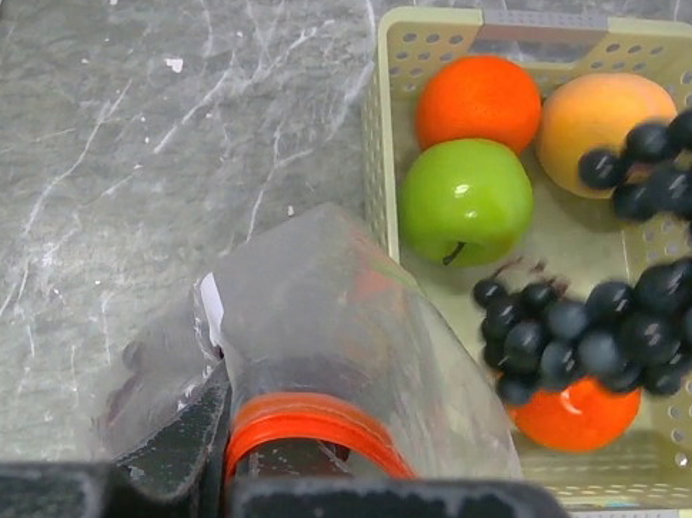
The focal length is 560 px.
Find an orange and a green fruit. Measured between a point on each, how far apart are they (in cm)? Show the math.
Orange: at (480, 97), depth ≈ 33.6 cm
Green fruit: at (464, 194), depth ≈ 31.8 cm
Gap in the image plane ≈ 6.5 cm
Depth gap = 33.6 - 31.8 = 1.8 cm
Total distance = √(gap in the image plane² + depth gap²) = √(6.5² + 1.8²) = 6.7 cm
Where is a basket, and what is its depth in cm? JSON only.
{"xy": [658, 480], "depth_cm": 35.9}
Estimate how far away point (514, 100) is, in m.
0.338
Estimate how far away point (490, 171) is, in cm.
32.1
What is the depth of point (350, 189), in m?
0.390
